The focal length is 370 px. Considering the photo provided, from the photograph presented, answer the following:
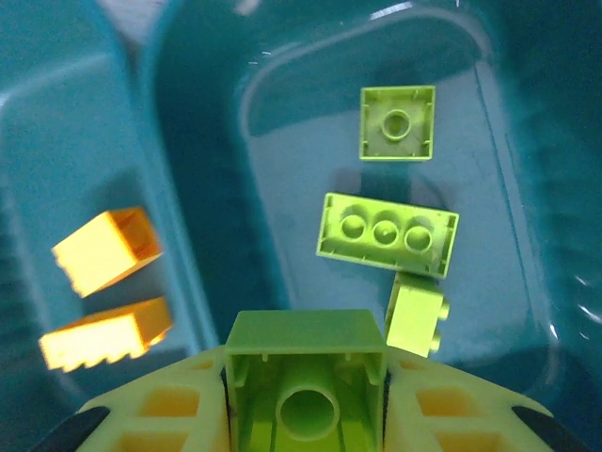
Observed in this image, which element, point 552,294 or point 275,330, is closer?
point 275,330

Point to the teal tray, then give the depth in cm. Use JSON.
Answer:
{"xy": [310, 141], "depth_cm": 19.6}

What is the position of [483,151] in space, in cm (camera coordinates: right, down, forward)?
(8.9, -3.9, 18.0)

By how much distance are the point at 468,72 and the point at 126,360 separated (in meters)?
0.258

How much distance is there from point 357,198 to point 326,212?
17mm

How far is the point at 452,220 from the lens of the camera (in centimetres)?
17.4

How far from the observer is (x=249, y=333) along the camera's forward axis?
0.255 ft

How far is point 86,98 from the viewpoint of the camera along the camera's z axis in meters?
0.219

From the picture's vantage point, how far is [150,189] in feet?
0.716

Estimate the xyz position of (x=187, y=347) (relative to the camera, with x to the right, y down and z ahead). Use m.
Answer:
(-0.071, 0.073, 0.226)

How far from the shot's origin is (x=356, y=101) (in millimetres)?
188

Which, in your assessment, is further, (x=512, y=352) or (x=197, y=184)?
(x=512, y=352)

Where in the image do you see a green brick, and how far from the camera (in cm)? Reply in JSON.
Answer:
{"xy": [306, 377], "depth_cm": 7.5}

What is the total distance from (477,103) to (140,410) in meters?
0.185

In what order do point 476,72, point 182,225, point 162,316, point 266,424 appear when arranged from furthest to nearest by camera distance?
point 162,316 > point 476,72 > point 182,225 > point 266,424

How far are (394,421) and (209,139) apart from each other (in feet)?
0.503

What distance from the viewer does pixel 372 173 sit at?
0.192 metres

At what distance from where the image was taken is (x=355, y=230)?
0.186m

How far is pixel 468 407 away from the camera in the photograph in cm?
6.5
